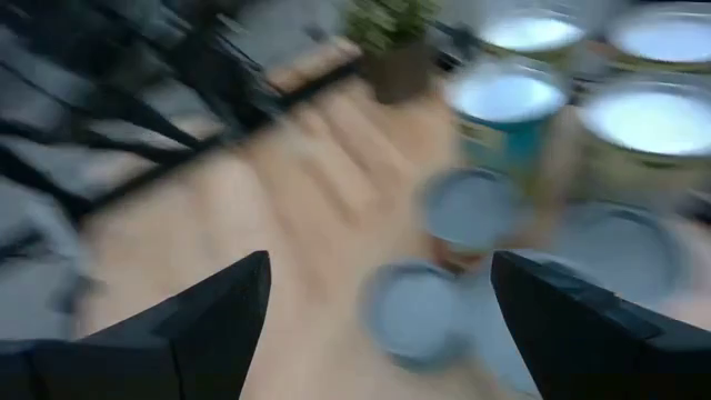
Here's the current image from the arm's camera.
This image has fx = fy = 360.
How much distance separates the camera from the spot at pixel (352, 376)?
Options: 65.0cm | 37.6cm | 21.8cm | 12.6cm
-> 37.6cm
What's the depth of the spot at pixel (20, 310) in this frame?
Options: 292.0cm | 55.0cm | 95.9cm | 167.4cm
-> 55.0cm
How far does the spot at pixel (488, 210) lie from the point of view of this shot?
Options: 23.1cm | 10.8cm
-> 23.1cm
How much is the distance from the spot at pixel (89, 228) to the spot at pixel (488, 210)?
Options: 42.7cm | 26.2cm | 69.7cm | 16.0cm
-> 69.7cm
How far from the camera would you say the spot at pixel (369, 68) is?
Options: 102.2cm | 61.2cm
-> 61.2cm
